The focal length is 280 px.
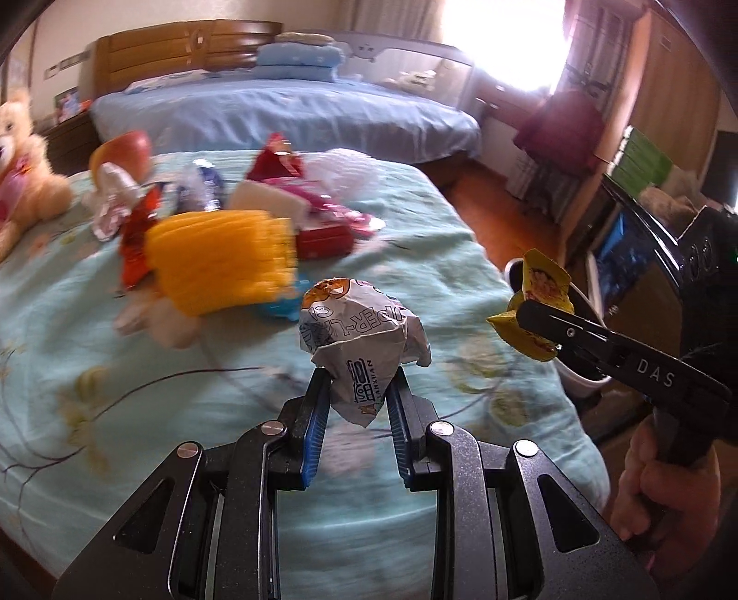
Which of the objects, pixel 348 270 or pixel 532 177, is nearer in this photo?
pixel 348 270

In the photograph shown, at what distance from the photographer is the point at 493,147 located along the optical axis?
2.062 meters

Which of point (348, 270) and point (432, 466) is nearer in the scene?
point (432, 466)

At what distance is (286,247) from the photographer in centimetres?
15.2

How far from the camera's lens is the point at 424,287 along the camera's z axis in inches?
8.94

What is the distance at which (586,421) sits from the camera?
197mm

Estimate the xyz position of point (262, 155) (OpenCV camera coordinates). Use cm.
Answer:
(-9.1, -14.5, 24.3)

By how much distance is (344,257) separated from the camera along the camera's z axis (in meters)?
0.228

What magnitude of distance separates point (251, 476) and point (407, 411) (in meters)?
0.052

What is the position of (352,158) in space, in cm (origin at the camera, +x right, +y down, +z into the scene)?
(-0.3, -15.0, 26.8)

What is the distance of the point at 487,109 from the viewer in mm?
1806

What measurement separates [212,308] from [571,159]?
7.316 feet

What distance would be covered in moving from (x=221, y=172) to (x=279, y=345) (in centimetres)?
26.8

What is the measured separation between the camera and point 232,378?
14.4cm

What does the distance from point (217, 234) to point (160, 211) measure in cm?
10.8

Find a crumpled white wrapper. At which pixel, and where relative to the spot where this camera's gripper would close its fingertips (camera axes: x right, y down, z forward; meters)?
(362, 336), offset (0.003, -0.023, -0.029)

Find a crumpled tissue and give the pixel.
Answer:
[110, 207]

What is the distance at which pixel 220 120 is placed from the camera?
40.4cm

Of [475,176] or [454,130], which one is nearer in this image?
[454,130]
